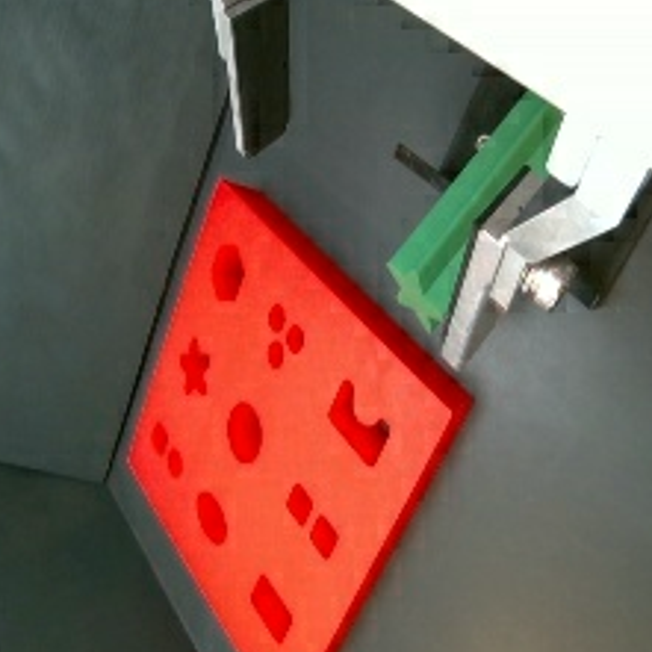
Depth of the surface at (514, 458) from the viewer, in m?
0.302
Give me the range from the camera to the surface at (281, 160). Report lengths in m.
0.398
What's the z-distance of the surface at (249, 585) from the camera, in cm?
36.1
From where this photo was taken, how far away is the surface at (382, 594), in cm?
35.5
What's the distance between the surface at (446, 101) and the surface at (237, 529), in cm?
28.8
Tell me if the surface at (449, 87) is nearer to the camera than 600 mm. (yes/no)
yes
